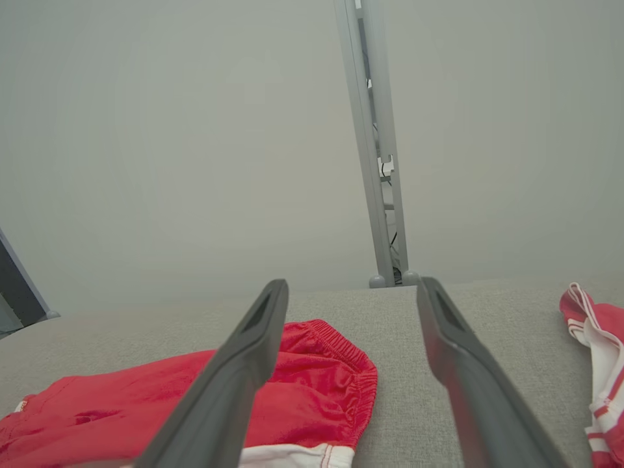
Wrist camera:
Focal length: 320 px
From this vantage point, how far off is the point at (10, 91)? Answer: About 0.729 metres
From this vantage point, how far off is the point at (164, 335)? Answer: About 0.428 metres
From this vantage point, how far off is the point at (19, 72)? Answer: About 0.711 metres
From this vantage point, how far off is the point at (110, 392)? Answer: About 0.297 metres
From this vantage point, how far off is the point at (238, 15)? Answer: About 0.599 metres
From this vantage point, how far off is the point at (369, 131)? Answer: About 0.629 metres
